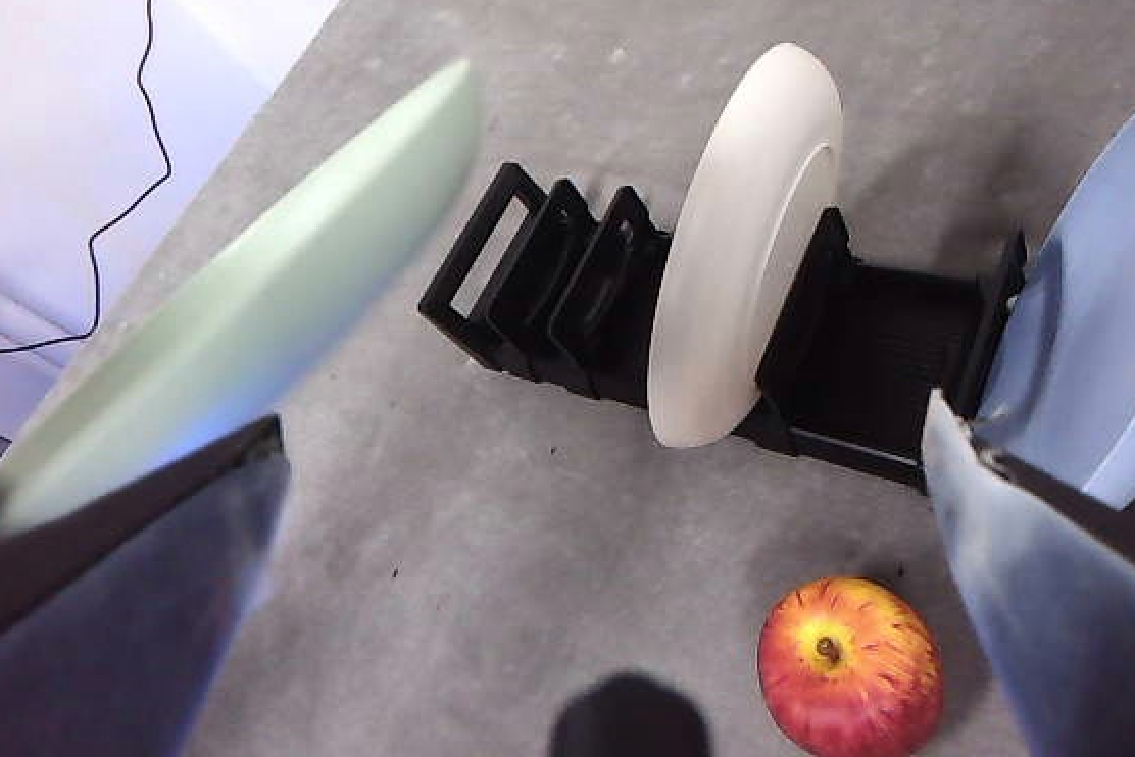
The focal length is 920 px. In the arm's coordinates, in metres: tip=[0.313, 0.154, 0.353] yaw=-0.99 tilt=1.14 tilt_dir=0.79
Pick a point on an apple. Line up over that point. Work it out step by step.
Apple: at (852, 686)
Where the gripper would land: below the image
Offset right in the image ≈ -0.019 m
Offset up in the image ≈ 0.049 m
Image right, in the arm's axes = (cos(yaw), sin(yaw)) = (cos(-0.99), sin(-0.99)) = (0.549, -0.836)
Image up, in the arm's axes = (-sin(yaw), cos(yaw)) = (0.836, 0.549)
Move = offset right × image right + offset up × image up = -0.019 × (0.549, -0.836) + 0.049 × (0.836, 0.549) = (0.031, 0.043) m
Goal = tip + move = (0.313, 0.154) + (0.031, 0.043) = (0.344, 0.197) m
Distance to move = √(0.031² + 0.043²) = 0.053 m
Lined up already (within 0.02 m)? 0.053 ≥ 0.02, so no
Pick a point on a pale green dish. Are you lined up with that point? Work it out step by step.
Pale green dish: at (207, 364)
Where the gripper would land: below the image
Offset right in the image ≈ -0.097 m
Offset up in the image ≈ 0.044 m
Image right, in the arm's axes = (cos(yaw), sin(yaw)) = (cos(-0.99), sin(-0.99)) = (0.549, -0.836)
Image up, in the arm's axes = (-sin(yaw), cos(yaw)) = (0.836, 0.549)
Move = offset right × image right + offset up × image up = -0.097 × (0.549, -0.836) + 0.044 × (0.836, 0.549) = (-0.016, 0.105) m
Goal = tip + move = (0.313, 0.154) + (-0.016, 0.105) = (0.297, 0.259) m
Distance to move = √((-0.016)² + 0.105²) = 0.106 m
Lined up (within 0.02 m)? 0.106 ≥ 0.02, so no
